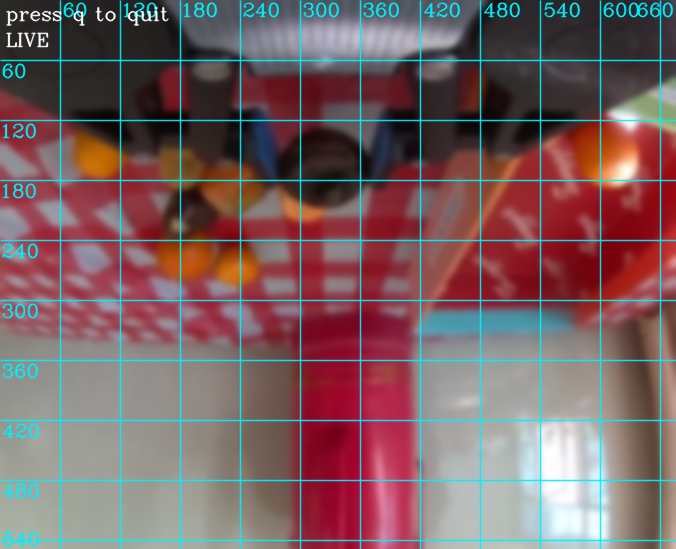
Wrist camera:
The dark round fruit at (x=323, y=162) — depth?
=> Roughly 12.4 cm.
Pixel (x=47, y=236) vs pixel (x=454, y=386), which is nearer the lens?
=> Pixel (x=47, y=236) is in front.
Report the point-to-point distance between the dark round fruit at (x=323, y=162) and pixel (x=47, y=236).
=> I get 27.4 cm.
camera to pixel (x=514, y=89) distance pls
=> Depth: 6.2 cm.
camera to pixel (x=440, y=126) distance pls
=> About 8.1 cm from the camera.
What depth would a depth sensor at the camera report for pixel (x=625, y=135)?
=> That's 14.1 cm.
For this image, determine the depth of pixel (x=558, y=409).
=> Looks like 51.5 cm.
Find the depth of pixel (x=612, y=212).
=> Close to 23.6 cm.
